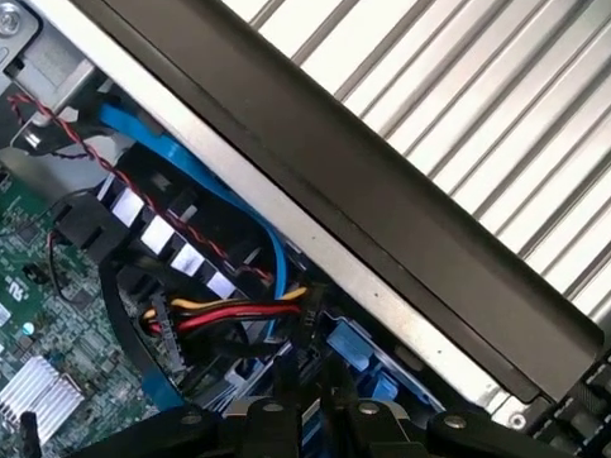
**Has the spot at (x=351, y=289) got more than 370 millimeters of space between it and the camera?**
no

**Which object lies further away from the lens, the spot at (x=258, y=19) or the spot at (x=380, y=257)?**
the spot at (x=258, y=19)

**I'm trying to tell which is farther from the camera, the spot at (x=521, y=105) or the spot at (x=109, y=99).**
the spot at (x=521, y=105)

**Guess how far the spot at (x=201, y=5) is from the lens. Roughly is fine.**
175 millimeters

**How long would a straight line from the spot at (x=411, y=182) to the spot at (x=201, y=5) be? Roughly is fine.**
97 millimeters

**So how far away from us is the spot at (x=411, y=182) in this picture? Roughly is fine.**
172 millimeters

